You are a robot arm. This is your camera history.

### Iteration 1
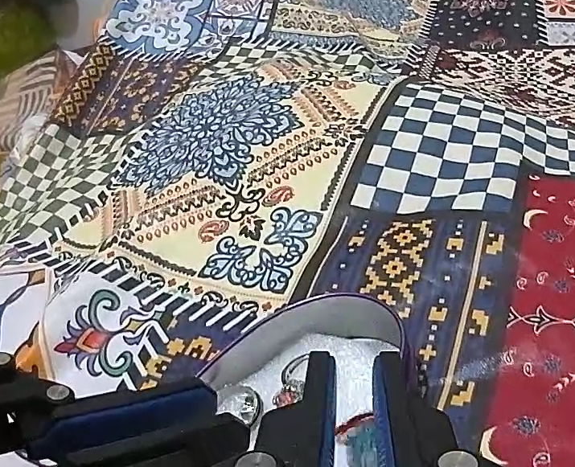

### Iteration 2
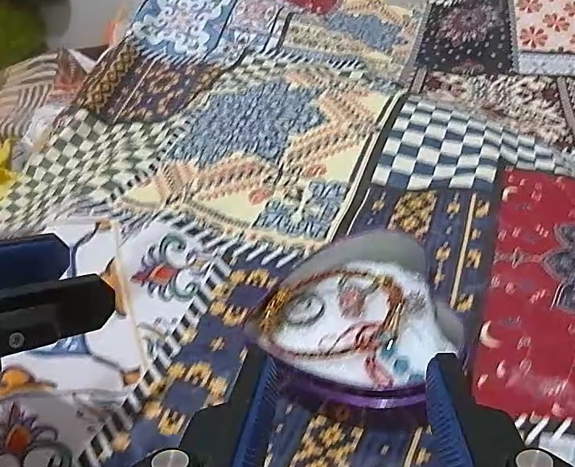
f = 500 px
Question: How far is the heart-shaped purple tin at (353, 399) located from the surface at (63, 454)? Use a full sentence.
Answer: As the crow flies, the heart-shaped purple tin at (353, 399) to the surface at (63, 454) is 13.7 cm.

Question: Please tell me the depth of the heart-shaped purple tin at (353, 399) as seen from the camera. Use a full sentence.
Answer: The camera is separated from the heart-shaped purple tin at (353, 399) by 18.9 cm.

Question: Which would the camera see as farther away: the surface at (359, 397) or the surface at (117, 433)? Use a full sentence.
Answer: Looking at the surface at (359, 397) and the surface at (117, 433), the one further back is the surface at (117, 433).

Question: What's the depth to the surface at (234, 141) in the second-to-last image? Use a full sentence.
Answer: The distance from the camera to the surface at (234, 141) in the second-to-last image comes out to 30.7 cm.

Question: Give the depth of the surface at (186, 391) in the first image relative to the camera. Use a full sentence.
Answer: The depth at the surface at (186, 391) in the first image is 13.9 cm.

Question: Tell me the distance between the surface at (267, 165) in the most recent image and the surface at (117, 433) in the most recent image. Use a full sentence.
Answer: The real-world distance between the surface at (267, 165) in the most recent image and the surface at (117, 433) in the most recent image is approximately 21.3 cm.

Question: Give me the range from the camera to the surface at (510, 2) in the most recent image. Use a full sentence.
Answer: The surface at (510, 2) in the most recent image is at a depth of 64.1 cm.

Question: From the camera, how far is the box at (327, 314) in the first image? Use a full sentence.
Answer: Seen from the camera, the box at (327, 314) in the first image lies at a depth of 18.3 cm.

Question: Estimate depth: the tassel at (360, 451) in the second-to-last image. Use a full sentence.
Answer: The tassel at (360, 451) in the second-to-last image lies at roughly 14.4 cm from the camera.

